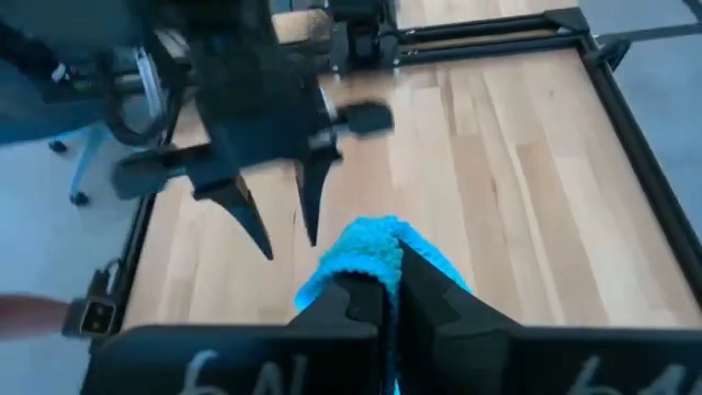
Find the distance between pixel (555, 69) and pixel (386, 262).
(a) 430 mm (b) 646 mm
b
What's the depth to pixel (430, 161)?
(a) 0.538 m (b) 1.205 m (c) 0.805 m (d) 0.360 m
a
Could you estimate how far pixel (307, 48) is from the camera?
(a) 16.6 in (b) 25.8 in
b
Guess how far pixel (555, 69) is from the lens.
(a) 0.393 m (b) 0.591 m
b
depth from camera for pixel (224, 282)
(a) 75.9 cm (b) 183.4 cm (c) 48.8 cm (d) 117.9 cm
c
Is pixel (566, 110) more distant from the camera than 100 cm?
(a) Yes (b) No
b
